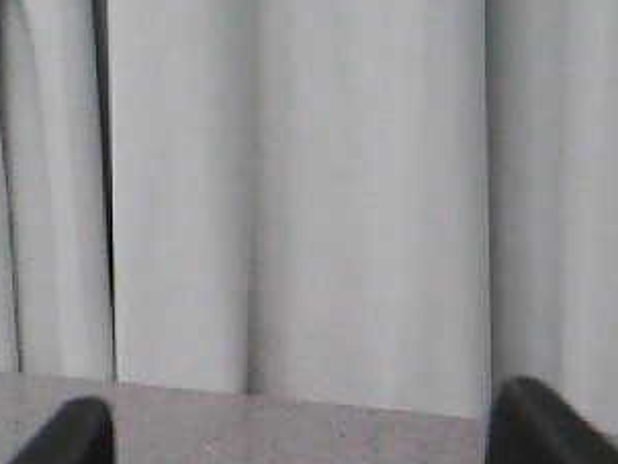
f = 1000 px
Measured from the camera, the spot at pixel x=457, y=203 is 64 centimeters away.
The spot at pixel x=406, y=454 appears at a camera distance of 61 centimeters.
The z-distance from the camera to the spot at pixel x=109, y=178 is 70 centimeters.
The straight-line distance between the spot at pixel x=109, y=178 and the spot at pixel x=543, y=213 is 30 centimeters.
